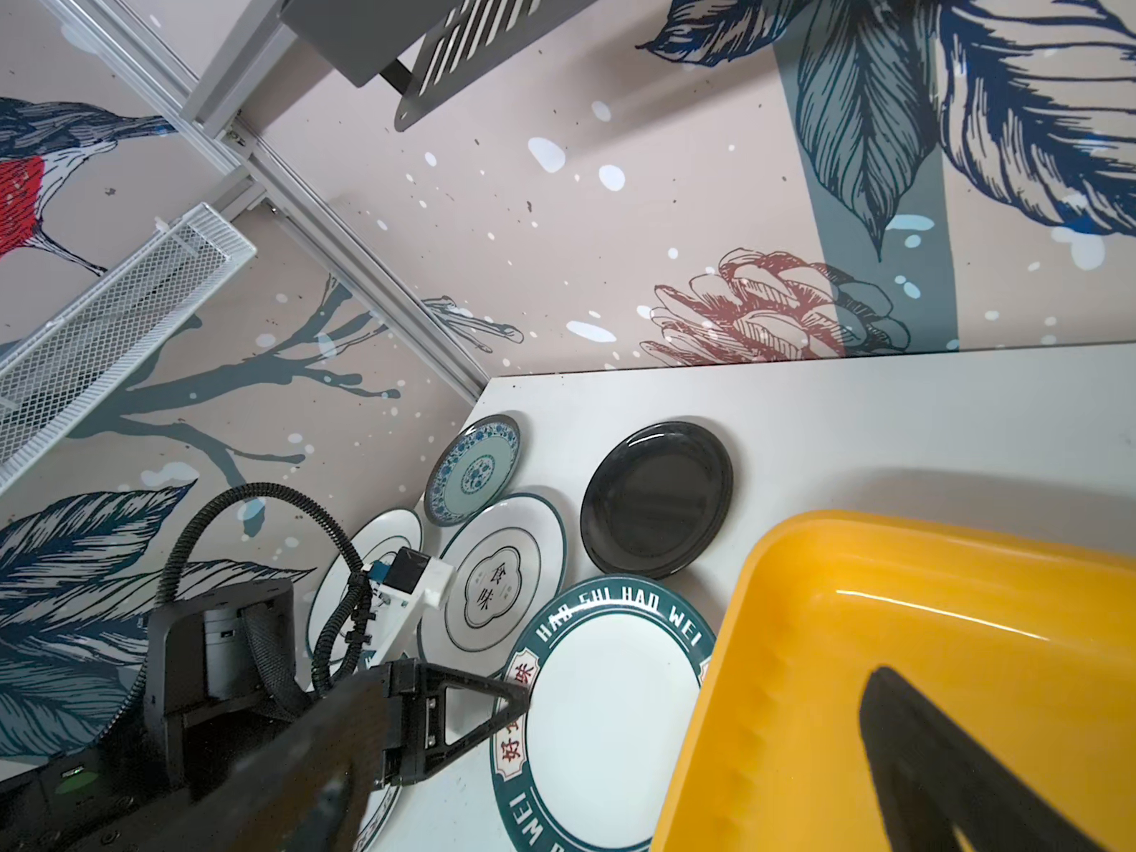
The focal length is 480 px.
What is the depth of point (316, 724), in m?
0.077
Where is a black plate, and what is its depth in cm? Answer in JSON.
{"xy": [657, 499], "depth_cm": 44.7}
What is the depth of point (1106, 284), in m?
0.324
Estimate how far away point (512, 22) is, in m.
0.190
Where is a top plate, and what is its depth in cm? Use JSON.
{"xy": [476, 466], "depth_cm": 62.0}
